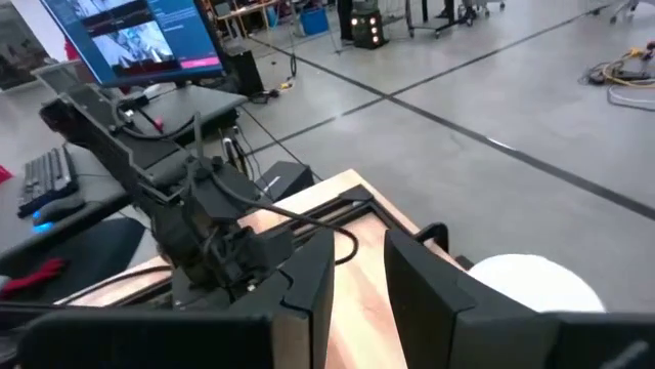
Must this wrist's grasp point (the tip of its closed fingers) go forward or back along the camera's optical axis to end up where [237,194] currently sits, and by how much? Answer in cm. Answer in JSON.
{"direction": "forward", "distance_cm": 24.3}

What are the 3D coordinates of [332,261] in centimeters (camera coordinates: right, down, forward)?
(0.1, 2.1, 9.0)

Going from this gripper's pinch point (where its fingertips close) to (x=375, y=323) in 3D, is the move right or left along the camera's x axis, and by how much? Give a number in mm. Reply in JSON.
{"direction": "right", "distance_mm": 63}

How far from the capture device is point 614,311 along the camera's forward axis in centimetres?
124.3

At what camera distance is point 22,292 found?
118.1 cm

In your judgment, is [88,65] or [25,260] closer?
[25,260]

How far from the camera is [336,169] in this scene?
2.502m

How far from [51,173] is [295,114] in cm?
264.6

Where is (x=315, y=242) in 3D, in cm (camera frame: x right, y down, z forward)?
(-0.3, 1.6, 9.3)

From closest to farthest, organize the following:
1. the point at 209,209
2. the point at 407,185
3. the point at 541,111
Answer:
the point at 209,209 < the point at 407,185 < the point at 541,111

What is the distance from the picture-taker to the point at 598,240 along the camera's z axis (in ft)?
4.981

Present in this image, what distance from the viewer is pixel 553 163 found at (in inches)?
78.94

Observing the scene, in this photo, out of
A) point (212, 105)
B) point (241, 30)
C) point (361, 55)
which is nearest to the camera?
point (212, 105)

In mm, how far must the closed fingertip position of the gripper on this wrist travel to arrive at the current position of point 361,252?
535

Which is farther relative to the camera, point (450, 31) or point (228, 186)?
point (450, 31)

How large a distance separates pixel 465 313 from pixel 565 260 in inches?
70.58

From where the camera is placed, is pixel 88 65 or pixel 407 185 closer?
pixel 88 65

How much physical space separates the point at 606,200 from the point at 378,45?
3.755m

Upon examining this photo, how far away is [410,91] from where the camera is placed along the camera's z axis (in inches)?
130.73

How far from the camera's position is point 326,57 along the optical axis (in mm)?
5004

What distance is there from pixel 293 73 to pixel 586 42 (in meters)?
3.394

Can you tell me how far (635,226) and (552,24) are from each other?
3.497 metres

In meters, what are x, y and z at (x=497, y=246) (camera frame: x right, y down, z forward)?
(0.839, 0.300, 1.620)

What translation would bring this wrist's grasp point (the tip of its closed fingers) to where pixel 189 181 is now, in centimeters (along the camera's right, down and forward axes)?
(-15.3, -2.2, 23.4)

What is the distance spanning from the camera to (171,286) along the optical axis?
0.658 meters

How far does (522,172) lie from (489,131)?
538mm

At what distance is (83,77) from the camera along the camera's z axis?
211.7cm
